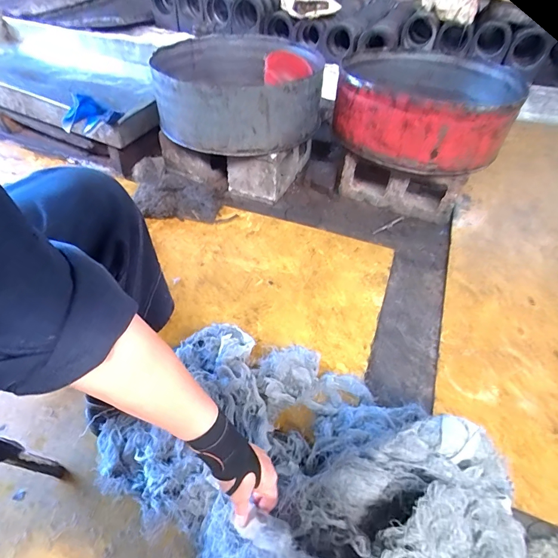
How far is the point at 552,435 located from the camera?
2.354 feet

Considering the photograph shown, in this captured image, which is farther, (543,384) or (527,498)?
(543,384)

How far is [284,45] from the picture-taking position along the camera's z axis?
1.417m

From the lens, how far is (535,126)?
1.770 metres

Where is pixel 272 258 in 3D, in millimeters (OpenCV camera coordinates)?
(-20, -60, 1045)

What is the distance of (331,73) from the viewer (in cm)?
237.8

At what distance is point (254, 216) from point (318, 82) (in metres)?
0.465

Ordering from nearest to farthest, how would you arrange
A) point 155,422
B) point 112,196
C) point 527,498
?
point 155,422 < point 112,196 < point 527,498

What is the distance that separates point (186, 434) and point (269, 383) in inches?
12.59

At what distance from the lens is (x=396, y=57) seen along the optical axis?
131.4cm

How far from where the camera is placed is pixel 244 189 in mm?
1257

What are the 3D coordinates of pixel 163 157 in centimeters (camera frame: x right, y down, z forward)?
(-42.3, -44.7, 130.9)

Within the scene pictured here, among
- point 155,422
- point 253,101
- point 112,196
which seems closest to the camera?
point 155,422

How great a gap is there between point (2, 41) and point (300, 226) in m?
2.221

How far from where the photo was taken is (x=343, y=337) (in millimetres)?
852

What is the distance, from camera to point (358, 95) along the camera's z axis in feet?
3.320

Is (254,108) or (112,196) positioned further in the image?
(254,108)

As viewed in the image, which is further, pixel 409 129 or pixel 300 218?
pixel 300 218

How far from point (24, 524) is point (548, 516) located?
886 mm

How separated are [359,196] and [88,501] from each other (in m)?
1.105

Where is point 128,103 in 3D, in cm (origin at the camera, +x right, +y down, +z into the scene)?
(-65.7, -76.7, 155.9)

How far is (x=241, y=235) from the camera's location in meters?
1.109

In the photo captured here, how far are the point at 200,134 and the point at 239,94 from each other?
0.183 meters
